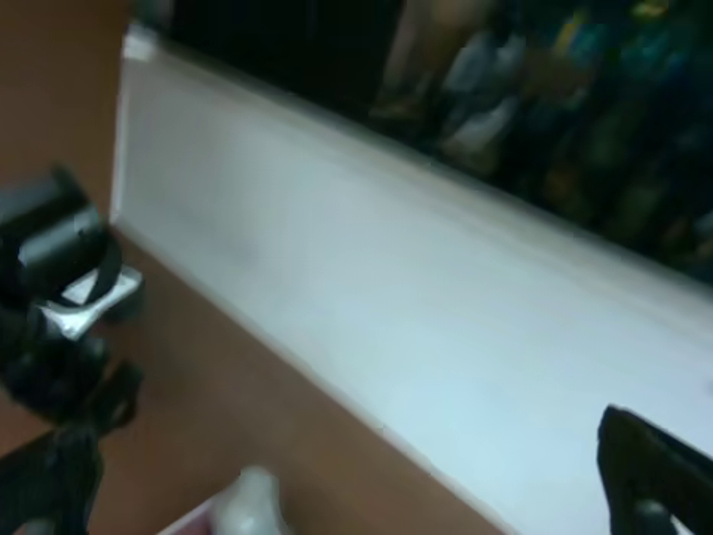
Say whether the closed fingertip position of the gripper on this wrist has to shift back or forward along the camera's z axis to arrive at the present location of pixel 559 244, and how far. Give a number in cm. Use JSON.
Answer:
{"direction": "forward", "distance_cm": 45.4}

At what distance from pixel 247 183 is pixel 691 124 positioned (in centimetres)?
60.4

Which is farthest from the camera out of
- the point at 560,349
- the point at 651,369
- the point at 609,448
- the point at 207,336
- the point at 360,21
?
the point at 207,336

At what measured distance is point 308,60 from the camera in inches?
28.16

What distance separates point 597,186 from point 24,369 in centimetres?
55.5

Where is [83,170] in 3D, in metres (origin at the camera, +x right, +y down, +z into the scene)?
(-0.568, -0.203, 0.969)

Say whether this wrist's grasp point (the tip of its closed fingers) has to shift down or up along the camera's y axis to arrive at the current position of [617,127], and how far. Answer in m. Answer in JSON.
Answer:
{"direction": "up", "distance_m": 0.180}

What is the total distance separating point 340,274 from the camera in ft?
2.408

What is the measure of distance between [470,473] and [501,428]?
0.306 feet

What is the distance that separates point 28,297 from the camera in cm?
29.4

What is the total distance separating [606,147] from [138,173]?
2.803ft

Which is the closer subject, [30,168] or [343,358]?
[343,358]

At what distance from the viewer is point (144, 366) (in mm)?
720

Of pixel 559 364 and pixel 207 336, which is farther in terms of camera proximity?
pixel 207 336

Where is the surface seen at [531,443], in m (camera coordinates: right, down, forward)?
(0.220, 0.223, 0.621)

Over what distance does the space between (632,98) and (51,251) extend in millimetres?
538

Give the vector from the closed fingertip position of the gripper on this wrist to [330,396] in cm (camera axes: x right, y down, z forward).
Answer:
(-3.9, 17.7, 69.8)

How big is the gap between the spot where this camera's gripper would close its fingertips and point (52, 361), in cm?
31.8

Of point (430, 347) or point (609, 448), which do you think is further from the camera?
point (430, 347)

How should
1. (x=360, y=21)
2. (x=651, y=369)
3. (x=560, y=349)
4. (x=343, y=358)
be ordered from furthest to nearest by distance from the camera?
(x=343, y=358), (x=360, y=21), (x=560, y=349), (x=651, y=369)

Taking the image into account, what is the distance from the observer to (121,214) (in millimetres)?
1052

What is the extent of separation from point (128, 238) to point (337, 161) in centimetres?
57.6

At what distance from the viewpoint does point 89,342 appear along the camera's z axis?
353 mm

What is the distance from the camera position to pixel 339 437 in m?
0.723

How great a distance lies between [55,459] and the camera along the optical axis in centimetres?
7.8

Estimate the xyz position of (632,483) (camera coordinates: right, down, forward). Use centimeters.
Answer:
(4.7, 3.7, 8.5)

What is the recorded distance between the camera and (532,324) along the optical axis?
587 mm
